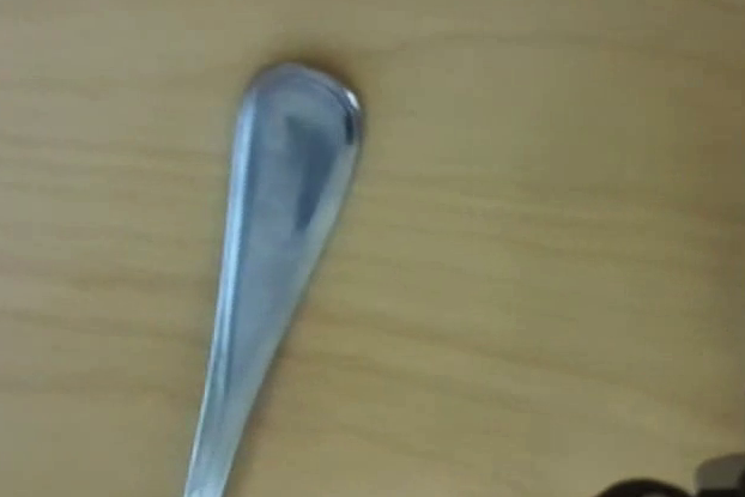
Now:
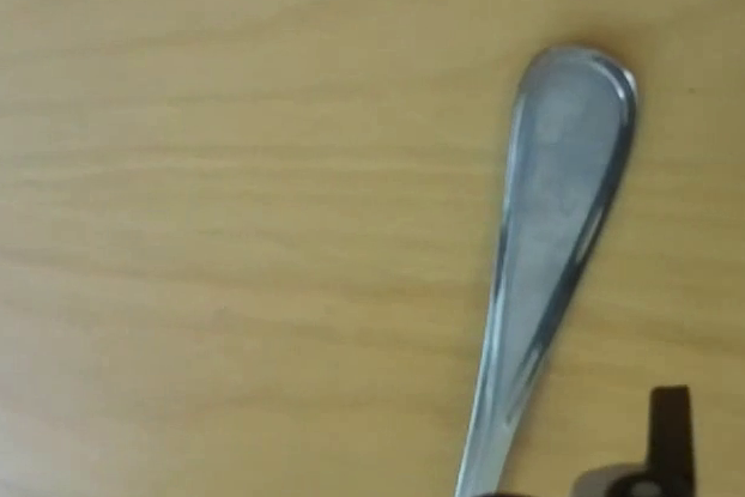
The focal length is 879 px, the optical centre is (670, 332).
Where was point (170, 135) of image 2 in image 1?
out of view
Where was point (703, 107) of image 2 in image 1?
[425, 129]
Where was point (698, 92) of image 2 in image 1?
[420, 115]
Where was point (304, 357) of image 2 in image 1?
[24, 340]
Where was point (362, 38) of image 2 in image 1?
[78, 35]
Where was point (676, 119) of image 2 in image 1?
[399, 137]
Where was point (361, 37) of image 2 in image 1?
[77, 34]
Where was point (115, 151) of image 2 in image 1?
out of view
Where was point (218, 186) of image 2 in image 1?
out of view
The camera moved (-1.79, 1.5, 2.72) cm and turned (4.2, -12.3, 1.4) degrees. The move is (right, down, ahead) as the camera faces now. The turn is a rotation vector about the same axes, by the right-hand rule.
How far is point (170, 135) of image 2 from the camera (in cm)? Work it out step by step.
Match in image 1: out of view, so can't triangulate
Estimated depth ≈ 18.5 cm
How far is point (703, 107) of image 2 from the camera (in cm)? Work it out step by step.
Match in image 1: (425, 129)
Lens distortion: small
Corrected for the turn = (425, 129) rotated by (-4.2, 12.3, -1.4) degrees = (618, 205)
Disparity in y = 205 − 107 = 98 px
Pixels from centre = 205 − 332 = -127 px
Depth = (focal length × move down − pixels from centre × move ahead) ÷ disparity = (879 × 1.5 − (-127) × 2.72) ÷ 98 = (1318.5 − (-345.44)) ÷ 98 = 1663.94 ÷ 98 = 17.0 cm
